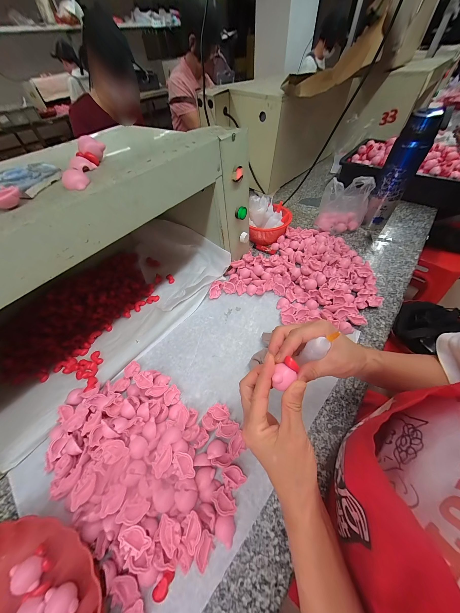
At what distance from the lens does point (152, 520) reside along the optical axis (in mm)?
263

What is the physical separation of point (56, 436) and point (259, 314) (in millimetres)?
429

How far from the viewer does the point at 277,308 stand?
0.482m

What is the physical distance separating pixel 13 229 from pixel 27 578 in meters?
0.405

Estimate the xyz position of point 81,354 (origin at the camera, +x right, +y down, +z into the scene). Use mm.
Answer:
(-308, 99, 411)

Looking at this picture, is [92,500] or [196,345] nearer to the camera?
[92,500]

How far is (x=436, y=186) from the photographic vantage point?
0.801m

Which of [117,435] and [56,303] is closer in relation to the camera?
[117,435]

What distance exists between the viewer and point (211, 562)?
0.249 m

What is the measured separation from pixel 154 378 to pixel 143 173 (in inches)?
13.29

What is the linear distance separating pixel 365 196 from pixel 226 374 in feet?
2.033

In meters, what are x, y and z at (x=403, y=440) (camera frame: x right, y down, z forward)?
(0.169, 0.130, 0.193)

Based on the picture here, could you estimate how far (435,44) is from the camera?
110.1 cm

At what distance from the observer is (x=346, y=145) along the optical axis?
39.49 inches

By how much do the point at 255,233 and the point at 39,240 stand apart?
501 millimetres

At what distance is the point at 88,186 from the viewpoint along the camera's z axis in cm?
24.4

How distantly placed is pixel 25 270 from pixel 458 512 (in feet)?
1.387

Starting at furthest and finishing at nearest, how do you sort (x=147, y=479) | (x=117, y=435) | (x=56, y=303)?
(x=56, y=303), (x=117, y=435), (x=147, y=479)

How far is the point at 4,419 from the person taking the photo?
340 millimetres

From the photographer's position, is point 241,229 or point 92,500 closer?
point 92,500

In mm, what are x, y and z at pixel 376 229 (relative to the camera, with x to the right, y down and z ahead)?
(470, -248, 639)

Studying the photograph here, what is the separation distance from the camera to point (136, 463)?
0.938 ft

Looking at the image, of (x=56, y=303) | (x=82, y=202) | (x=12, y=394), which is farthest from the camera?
(x=56, y=303)
